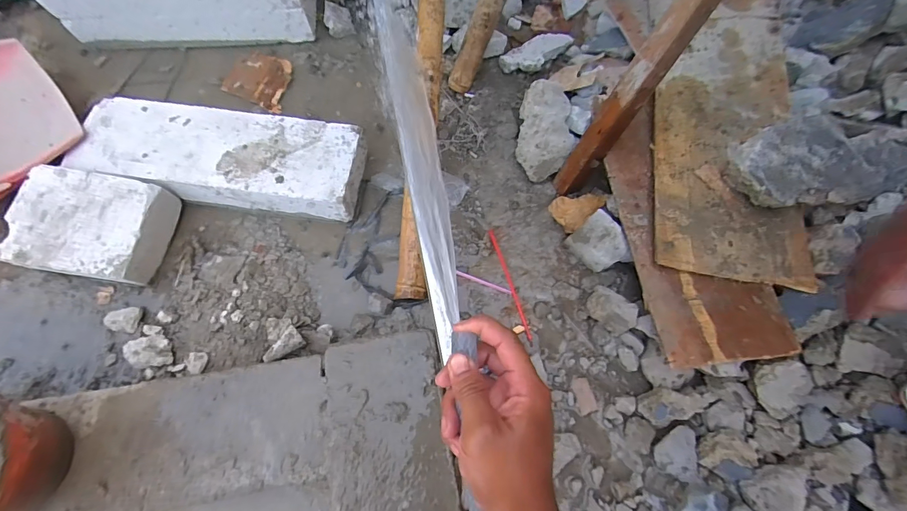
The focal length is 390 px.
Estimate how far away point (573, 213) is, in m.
0.849
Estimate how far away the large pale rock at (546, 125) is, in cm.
92.1
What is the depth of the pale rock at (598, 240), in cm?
80.3
